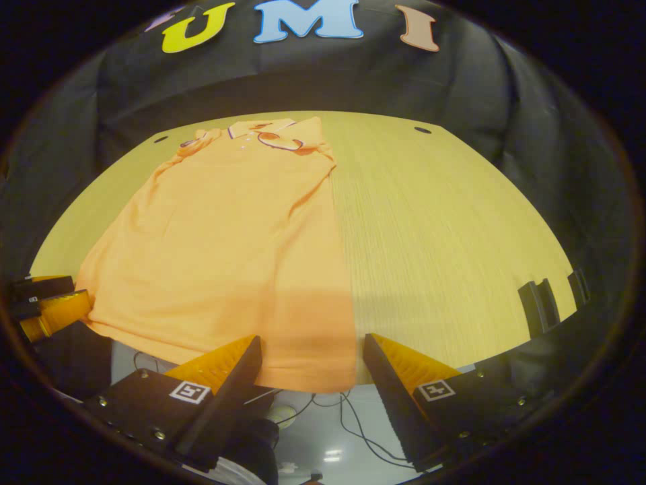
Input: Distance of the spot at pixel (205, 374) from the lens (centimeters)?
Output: Estimated at 7.7 cm.
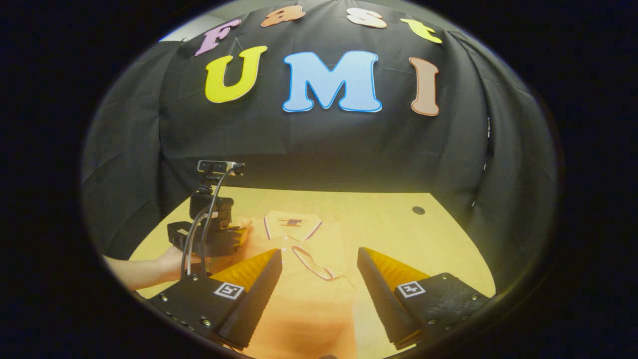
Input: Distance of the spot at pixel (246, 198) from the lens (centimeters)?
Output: Estimated at 57.7 cm.
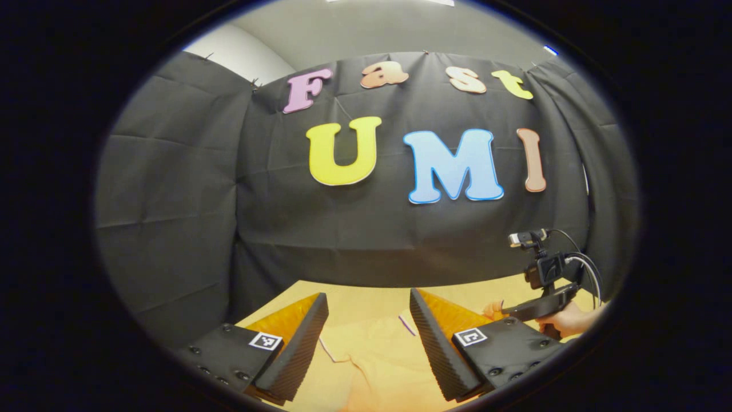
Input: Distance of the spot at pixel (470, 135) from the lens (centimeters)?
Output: Estimated at 58.1 cm.
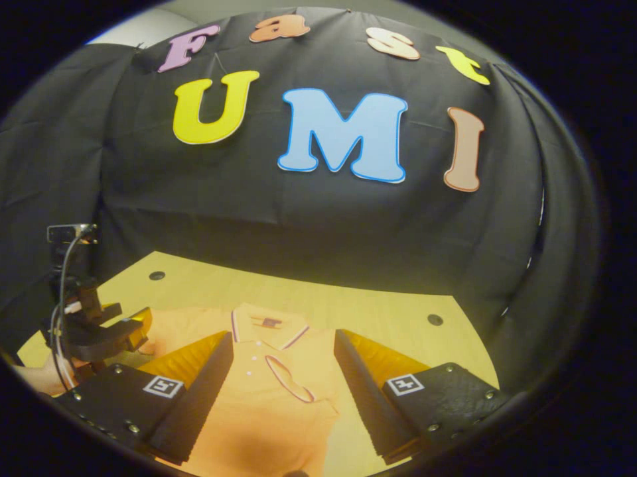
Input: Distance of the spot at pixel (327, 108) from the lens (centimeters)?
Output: Estimated at 47.8 cm.
